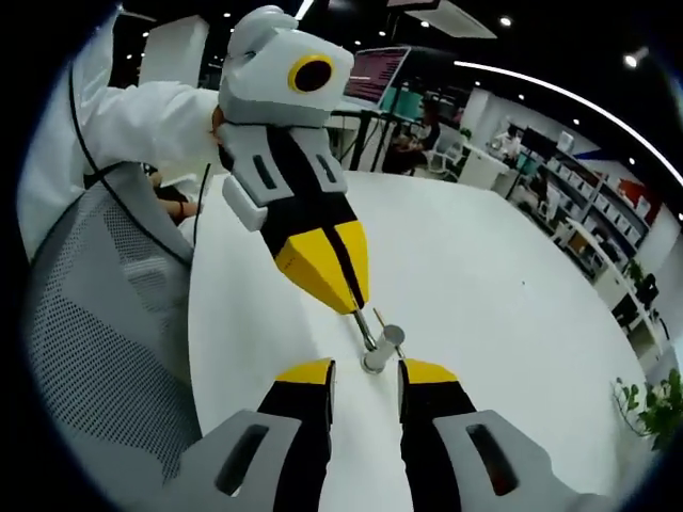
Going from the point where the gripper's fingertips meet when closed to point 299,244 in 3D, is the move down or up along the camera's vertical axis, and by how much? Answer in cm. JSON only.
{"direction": "up", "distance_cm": 7.0}

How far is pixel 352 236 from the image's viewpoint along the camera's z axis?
12.8 cm

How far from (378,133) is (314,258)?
2057 mm

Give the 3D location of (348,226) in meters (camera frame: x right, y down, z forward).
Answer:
(-0.004, -0.020, 0.129)

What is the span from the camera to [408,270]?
13.39 inches

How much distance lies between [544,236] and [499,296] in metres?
0.699

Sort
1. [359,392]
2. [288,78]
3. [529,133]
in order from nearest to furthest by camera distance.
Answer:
[288,78] → [359,392] → [529,133]

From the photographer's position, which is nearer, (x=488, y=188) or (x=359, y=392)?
(x=359, y=392)

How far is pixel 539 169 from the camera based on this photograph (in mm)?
3127

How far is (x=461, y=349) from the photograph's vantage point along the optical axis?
0.820 feet

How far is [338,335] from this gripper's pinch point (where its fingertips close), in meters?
0.113

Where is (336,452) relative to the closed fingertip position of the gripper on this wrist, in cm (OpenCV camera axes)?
(-2.0, 10.1, 1.7)

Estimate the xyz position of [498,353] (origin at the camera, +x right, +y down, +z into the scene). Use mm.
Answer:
(201, 128, 253)

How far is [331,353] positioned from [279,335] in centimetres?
5.7

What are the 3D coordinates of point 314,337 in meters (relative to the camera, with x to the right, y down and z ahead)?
(-0.043, 0.080, 0.227)

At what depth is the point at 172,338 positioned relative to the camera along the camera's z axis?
0.621 feet

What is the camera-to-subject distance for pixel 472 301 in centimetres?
32.1

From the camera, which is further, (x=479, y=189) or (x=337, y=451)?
(x=479, y=189)

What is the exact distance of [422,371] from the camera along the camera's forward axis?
0.292 ft

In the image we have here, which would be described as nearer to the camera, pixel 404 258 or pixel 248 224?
pixel 248 224

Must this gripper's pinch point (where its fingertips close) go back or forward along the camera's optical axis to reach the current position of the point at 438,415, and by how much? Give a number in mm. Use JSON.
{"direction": "back", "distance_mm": 65}

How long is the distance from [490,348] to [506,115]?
6.014 metres

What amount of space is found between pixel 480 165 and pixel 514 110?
9.969ft

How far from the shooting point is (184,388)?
16.7 centimetres

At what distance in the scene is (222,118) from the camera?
0.105m

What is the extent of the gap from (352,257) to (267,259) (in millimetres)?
206

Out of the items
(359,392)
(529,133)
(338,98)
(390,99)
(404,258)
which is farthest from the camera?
(529,133)
